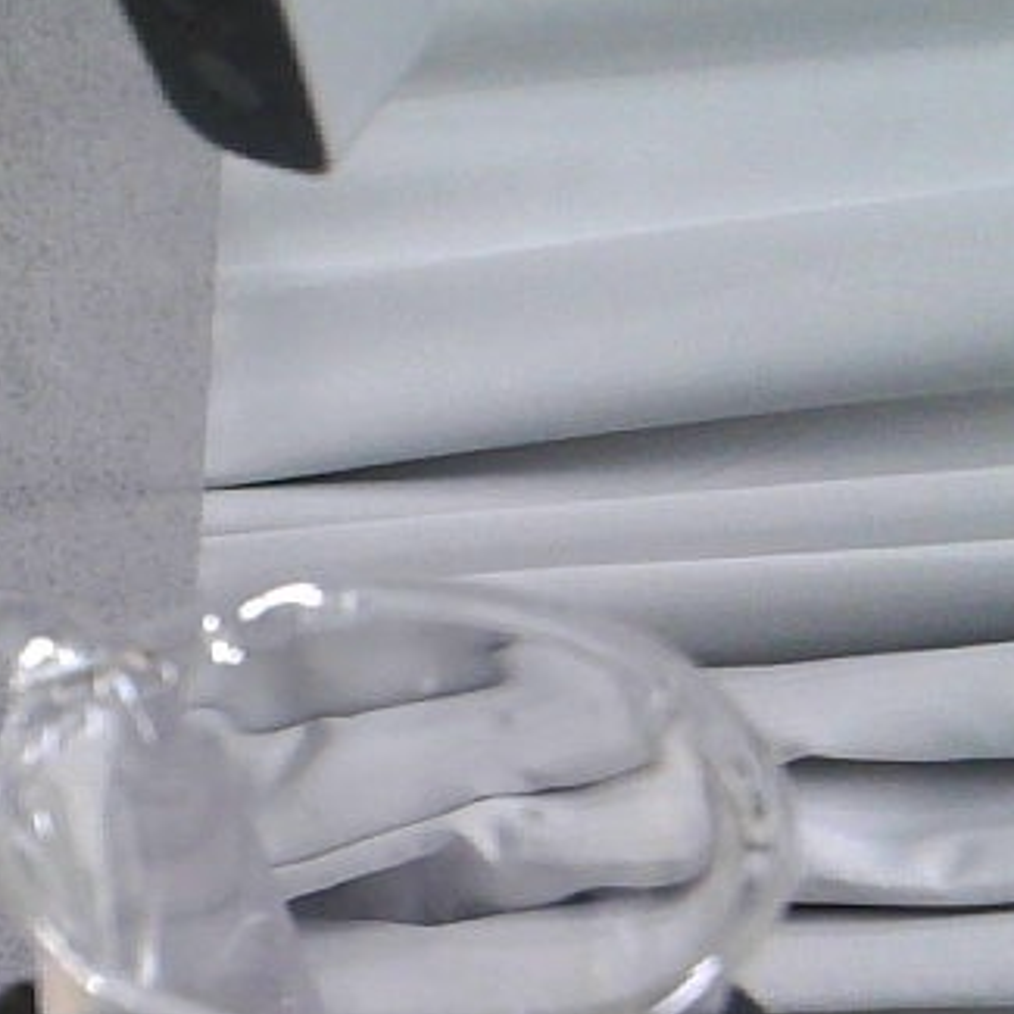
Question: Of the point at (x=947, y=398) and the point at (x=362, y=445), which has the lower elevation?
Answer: point at (x=362, y=445)

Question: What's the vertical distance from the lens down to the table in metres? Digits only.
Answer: 0.238

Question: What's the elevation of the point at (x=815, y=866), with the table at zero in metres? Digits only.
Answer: 0.253

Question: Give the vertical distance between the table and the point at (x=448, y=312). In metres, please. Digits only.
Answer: 0.109

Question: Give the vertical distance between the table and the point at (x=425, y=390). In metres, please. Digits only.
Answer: 0.100

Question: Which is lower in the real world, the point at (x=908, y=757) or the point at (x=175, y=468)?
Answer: point at (x=175, y=468)

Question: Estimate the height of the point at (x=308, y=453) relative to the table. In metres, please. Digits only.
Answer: 0.045

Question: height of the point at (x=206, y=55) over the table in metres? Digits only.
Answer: 0.188

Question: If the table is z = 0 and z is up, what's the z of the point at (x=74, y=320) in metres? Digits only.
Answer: 0.000

